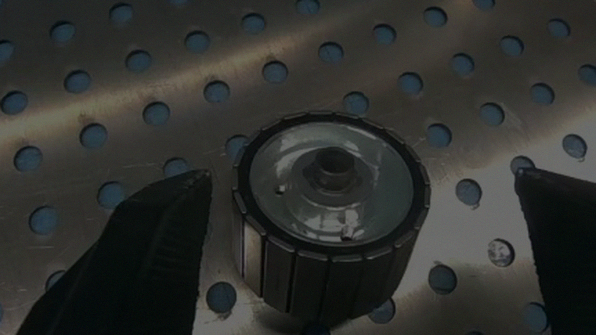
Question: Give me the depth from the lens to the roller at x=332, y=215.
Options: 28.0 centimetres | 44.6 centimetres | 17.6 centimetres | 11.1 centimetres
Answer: 11.1 centimetres

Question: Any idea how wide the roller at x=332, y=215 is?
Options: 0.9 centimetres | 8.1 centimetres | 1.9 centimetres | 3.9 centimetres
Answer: 3.9 centimetres

